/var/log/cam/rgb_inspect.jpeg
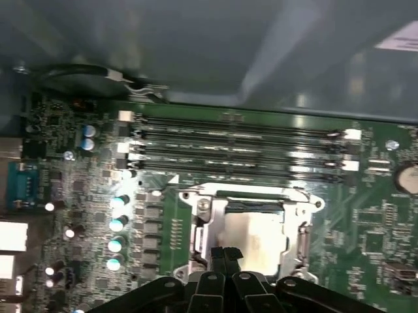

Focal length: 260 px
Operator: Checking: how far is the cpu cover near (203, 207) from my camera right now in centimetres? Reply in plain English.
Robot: The camera is separated from the cpu cover near (203, 207) by 17.8 cm.
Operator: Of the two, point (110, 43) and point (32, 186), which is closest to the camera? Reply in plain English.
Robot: Between point (110, 43) and point (32, 186), the one that comes first in depth is point (110, 43).
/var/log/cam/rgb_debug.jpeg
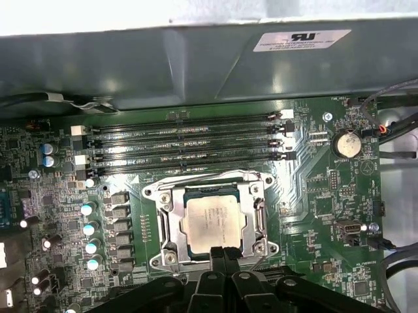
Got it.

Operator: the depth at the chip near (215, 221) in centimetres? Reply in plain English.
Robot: The camera is separated from the chip near (215, 221) by 19.6 cm.
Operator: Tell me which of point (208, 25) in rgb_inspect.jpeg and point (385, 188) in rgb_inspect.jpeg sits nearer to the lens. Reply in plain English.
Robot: From the camera's viewpoint, the closer of point (208, 25) in rgb_inspect.jpeg and point (385, 188) in rgb_inspect.jpeg is point (208, 25) in rgb_inspect.jpeg.
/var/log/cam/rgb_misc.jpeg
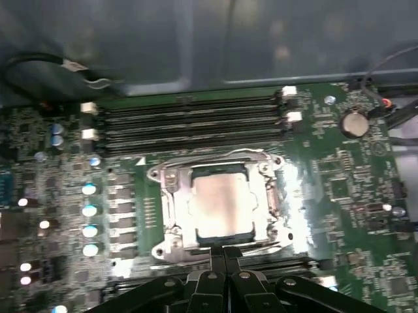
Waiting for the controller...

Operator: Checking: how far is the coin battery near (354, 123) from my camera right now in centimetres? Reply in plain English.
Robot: The coin battery near (354, 123) sits 20.3 cm from the camera.
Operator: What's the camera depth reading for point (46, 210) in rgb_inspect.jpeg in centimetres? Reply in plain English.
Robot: Looking through the camera, point (46, 210) in rgb_inspect.jpeg is about 17.3 cm away.
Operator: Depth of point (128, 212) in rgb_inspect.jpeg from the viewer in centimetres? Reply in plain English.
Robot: The z-distance from the camera to point (128, 212) in rgb_inspect.jpeg is 18.0 cm.
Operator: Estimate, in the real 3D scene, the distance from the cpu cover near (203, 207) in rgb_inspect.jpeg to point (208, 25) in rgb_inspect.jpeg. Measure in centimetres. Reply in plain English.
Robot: From the cpu cover near (203, 207) in rgb_inspect.jpeg to point (208, 25) in rgb_inspect.jpeg it is 12.1 cm.
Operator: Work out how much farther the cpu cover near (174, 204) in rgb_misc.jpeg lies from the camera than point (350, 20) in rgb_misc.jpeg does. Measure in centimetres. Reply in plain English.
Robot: The distance from the camera to the cpu cover near (174, 204) in rgb_misc.jpeg minus the distance to point (350, 20) in rgb_misc.jpeg comes out to 3.8 cm.
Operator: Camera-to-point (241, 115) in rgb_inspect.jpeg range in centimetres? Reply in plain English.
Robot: Point (241, 115) in rgb_inspect.jpeg lies at roughly 18.1 cm from the camera.
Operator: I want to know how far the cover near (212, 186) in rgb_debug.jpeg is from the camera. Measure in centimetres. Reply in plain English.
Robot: The range from the camera to the cover near (212, 186) in rgb_debug.jpeg is 19.7 cm.
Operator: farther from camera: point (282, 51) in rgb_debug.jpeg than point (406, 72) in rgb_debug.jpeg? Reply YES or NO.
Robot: NO
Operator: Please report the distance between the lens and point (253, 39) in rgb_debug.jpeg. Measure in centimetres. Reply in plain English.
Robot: From the lens, point (253, 39) in rgb_debug.jpeg is about 8.7 cm away.
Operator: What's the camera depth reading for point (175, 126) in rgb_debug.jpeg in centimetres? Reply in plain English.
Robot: Along the camera's viewing axis, point (175, 126) in rgb_debug.jpeg is 19.6 cm out.
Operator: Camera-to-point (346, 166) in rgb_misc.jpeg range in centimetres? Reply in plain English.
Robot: The camera's distance to point (346, 166) in rgb_misc.jpeg comes out to 20.2 cm.
